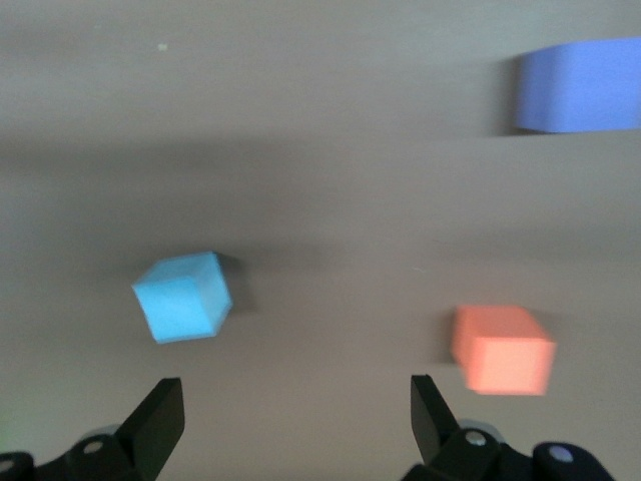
[request] Suppose a light puff of air blows the orange block at pixel (504, 350) slightly toward the camera's right. Do the orange block at pixel (504, 350) and the blue block at pixel (183, 297) end up closer together or further apart?
[reply] further apart
[request] Suppose the picture is rotated 360 degrees. Which side of the gripper would the purple block at pixel (579, 86) then be on, right or left?
[reply] right
[request] Turning the picture a quarter turn clockwise, is the blue block at pixel (183, 297) then below or above the orange block at pixel (504, 350)?
[reply] above
